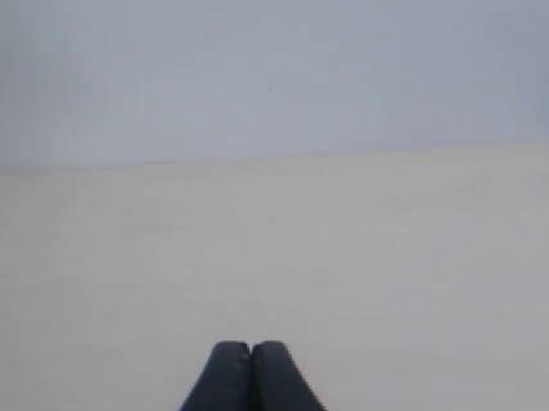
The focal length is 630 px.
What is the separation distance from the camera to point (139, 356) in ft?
1.361

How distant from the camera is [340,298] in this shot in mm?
474

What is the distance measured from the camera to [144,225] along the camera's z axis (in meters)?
0.571

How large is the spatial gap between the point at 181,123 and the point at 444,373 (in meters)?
0.387

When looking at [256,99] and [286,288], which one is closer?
[286,288]

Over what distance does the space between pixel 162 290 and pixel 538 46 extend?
1.527 feet

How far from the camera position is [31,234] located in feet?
1.826

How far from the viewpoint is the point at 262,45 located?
640mm

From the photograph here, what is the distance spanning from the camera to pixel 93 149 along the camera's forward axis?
26.59 inches

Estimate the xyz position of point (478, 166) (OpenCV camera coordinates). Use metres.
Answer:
(0.215, -0.041, 0.683)

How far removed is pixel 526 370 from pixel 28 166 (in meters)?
0.523

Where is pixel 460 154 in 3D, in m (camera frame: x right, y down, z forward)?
(0.204, -0.056, 0.710)

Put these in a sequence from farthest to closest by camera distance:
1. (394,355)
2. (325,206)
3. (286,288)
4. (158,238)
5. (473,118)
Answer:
(473,118) → (325,206) → (158,238) → (286,288) → (394,355)

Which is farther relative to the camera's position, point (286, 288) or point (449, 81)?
point (449, 81)

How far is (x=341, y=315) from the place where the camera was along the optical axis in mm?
455

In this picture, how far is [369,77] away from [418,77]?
0.052 metres

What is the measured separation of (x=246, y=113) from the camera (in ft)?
2.210

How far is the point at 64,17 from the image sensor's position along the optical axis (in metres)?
0.607

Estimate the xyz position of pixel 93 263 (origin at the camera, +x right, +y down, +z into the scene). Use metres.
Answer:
(-0.148, 0.048, 0.513)

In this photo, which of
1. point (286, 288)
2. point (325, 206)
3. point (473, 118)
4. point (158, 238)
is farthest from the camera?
point (473, 118)

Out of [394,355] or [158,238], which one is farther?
[158,238]

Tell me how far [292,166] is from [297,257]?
7.10 inches

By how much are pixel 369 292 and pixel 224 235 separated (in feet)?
0.468
